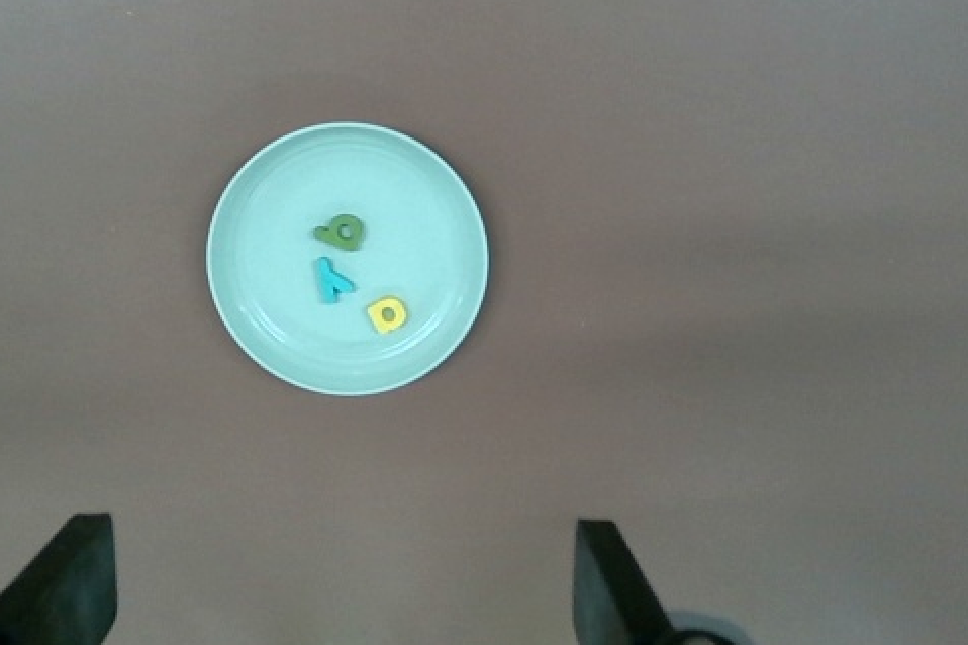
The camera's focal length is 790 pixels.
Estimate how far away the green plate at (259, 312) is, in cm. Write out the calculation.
Real span ≈ 20.1 cm
Edge pixels: (207, 259), (490, 259)
Span in pixels = 490 − 207 = 283 px
Depth = focal length × real span ÷ span in pixels = 790 × 20.1 ÷ 283 = 56.1 cm
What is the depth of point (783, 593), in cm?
63.9
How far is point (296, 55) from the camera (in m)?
0.544
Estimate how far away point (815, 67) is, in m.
0.542
